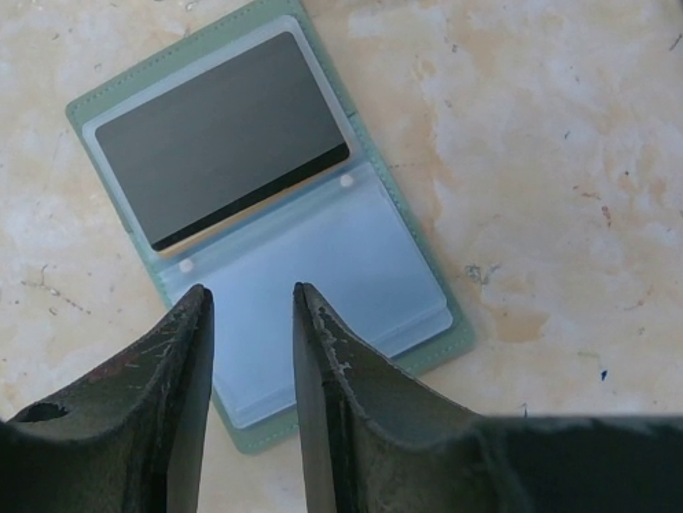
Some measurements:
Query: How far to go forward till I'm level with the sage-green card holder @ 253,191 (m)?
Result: 0.074 metres from the fingertips.
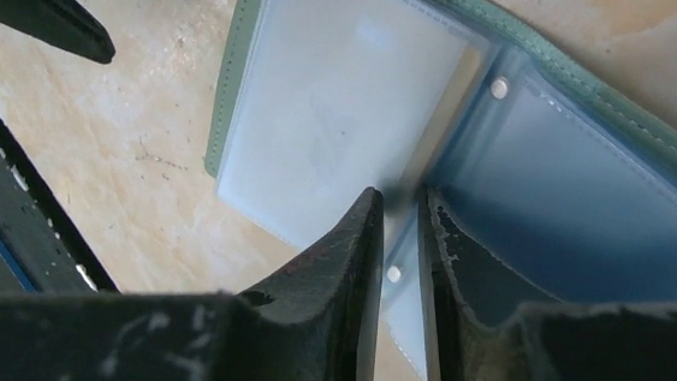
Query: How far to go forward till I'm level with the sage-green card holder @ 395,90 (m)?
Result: 0.015 metres from the fingertips.
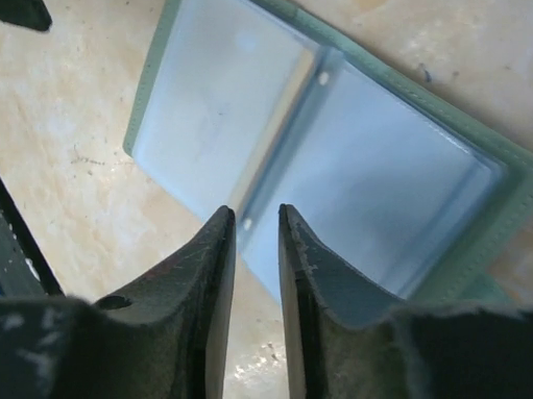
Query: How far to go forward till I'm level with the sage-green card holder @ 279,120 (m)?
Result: 0.040 metres from the fingertips.
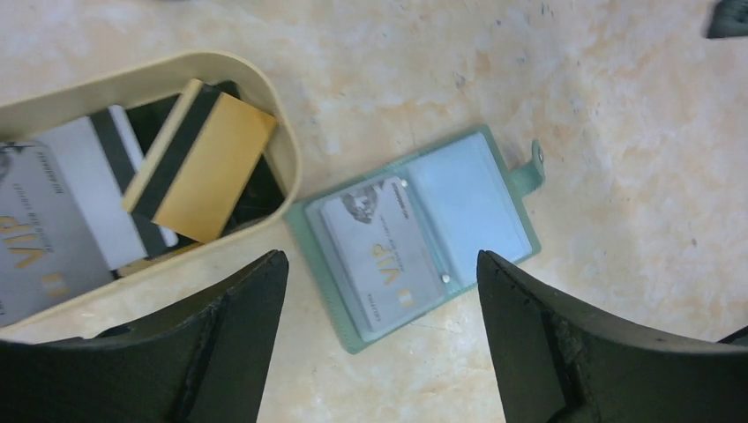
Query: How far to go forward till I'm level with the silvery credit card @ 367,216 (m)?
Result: 0.073 metres from the fingertips.
